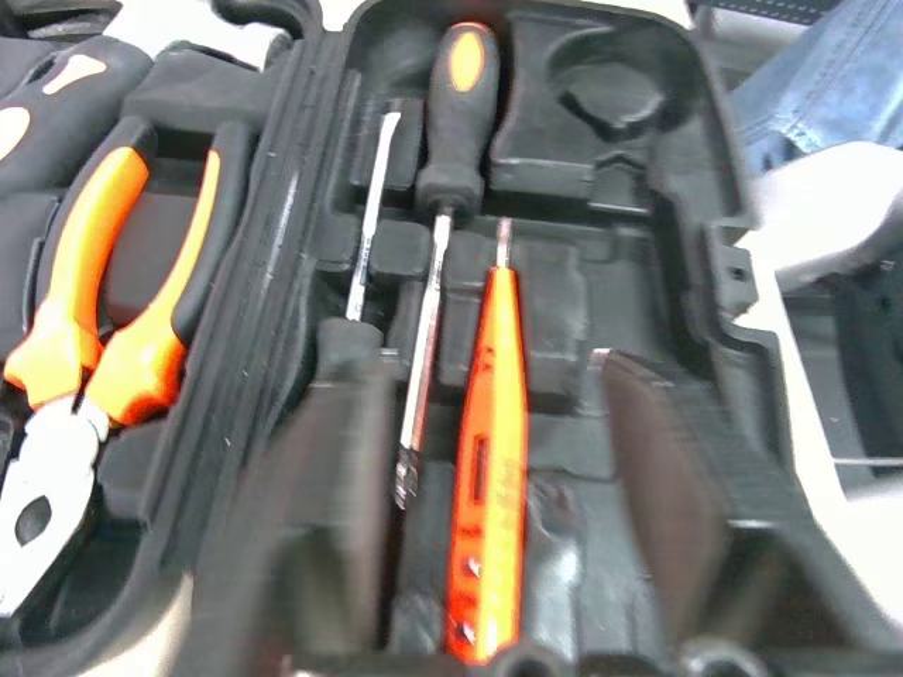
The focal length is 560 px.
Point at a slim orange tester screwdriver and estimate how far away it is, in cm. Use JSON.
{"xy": [490, 452], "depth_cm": 13.8}
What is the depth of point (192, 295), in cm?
15.4
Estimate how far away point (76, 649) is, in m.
0.12
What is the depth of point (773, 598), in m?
0.07
